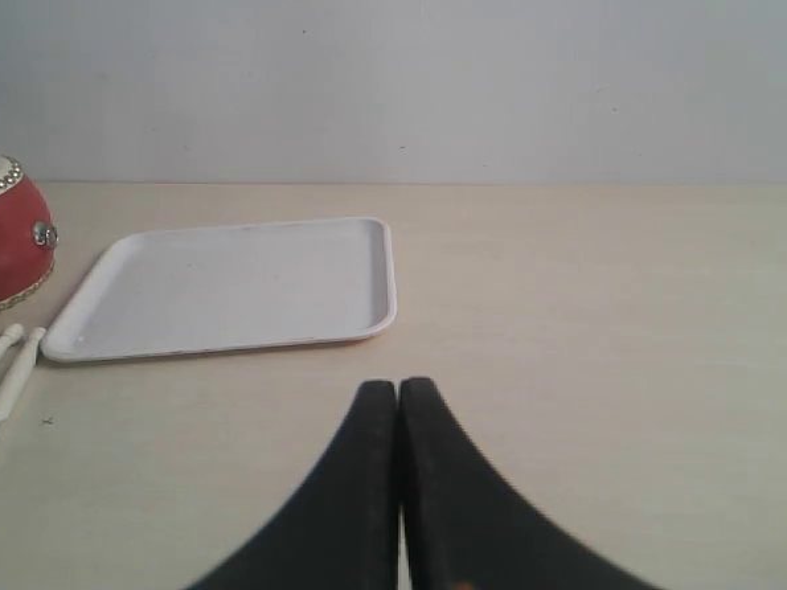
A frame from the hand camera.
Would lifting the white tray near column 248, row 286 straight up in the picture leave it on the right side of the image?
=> no
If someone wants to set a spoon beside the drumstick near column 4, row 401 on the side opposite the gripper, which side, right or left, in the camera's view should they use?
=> left
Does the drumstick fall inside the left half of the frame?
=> yes
